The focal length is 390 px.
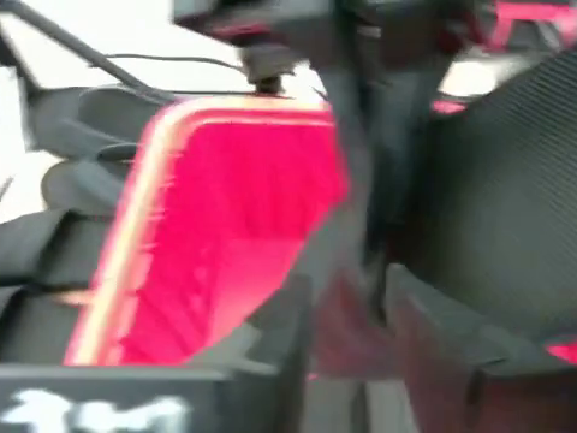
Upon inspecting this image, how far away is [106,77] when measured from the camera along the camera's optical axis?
22.45 inches

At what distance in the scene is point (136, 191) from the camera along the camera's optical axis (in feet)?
0.952

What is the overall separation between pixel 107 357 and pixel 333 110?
0.634 ft

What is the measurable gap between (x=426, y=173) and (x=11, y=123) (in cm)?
64.5

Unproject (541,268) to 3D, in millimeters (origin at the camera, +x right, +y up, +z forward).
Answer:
(76, -16, 112)

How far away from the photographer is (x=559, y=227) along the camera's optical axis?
108 mm

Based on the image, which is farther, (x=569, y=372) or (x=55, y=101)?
(x=55, y=101)

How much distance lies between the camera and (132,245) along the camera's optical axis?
271 mm

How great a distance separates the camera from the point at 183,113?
1.109ft

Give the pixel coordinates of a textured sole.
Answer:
(575, 181)

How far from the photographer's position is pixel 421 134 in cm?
14.4

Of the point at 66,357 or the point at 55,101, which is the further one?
the point at 55,101

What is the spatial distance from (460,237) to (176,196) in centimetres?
25.2

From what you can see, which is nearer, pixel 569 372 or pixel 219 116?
pixel 569 372

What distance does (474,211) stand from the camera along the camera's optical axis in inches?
5.29

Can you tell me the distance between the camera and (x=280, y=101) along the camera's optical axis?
13.70 inches

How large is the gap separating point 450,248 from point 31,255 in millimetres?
450

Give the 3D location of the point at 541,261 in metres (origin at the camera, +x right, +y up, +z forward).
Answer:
(0.077, -0.014, 0.112)
